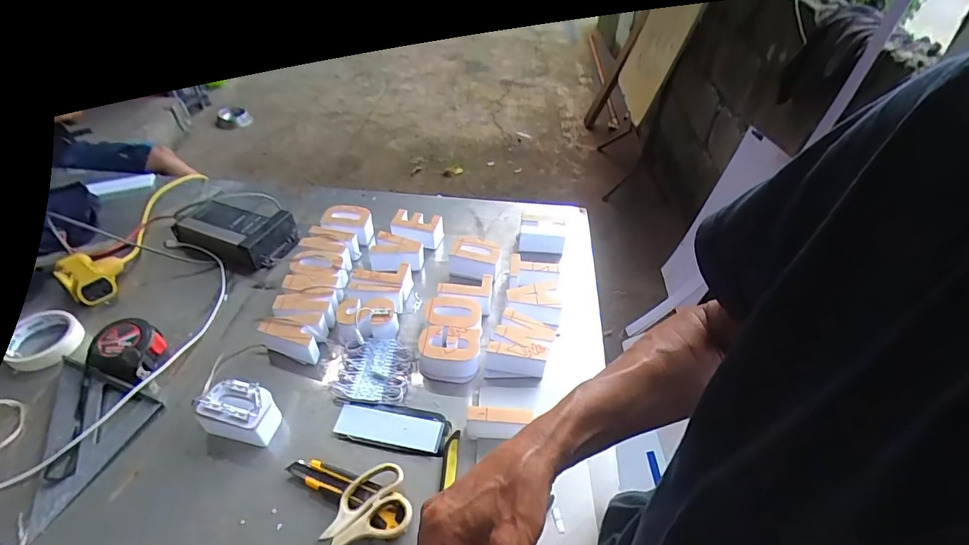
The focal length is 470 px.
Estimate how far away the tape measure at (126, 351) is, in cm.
66.1
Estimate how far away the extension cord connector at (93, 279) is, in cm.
75.3
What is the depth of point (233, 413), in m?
0.566
